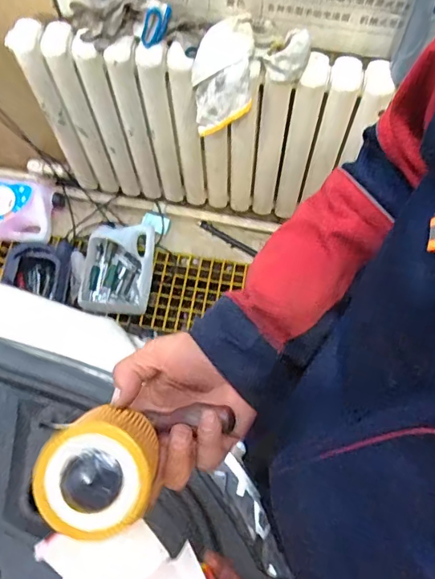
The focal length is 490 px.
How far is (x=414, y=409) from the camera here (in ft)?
0.793

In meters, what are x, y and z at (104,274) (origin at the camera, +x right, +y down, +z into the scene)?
(-0.366, -0.049, 1.606)

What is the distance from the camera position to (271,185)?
1.414 meters

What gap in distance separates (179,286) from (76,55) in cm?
76.3

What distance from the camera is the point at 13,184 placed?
65.45 inches

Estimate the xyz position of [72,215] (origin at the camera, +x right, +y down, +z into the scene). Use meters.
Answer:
(-0.492, -0.254, 1.680)

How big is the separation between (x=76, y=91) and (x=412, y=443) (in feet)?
3.801

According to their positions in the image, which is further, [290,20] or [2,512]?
[290,20]

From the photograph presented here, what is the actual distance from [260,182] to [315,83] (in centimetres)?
40.6

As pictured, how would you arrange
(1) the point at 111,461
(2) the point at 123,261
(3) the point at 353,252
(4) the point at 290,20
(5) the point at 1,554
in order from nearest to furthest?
(1) the point at 111,461 < (3) the point at 353,252 < (5) the point at 1,554 < (4) the point at 290,20 < (2) the point at 123,261

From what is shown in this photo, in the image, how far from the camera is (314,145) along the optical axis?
48.23 inches

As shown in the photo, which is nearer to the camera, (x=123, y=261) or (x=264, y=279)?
(x=264, y=279)

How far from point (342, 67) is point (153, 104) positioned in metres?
0.439

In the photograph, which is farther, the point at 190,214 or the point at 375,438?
the point at 190,214

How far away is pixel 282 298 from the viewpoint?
399mm

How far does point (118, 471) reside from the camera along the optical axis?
0.312 m

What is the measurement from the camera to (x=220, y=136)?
1.243 metres

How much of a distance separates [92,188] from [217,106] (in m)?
0.700

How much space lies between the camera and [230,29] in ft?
3.223

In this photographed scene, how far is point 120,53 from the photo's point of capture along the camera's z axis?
1.043 metres

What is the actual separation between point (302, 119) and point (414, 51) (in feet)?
0.988

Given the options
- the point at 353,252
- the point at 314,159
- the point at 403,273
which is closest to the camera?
the point at 403,273

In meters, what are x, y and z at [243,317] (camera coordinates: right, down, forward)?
(0.021, 0.023, 0.396)
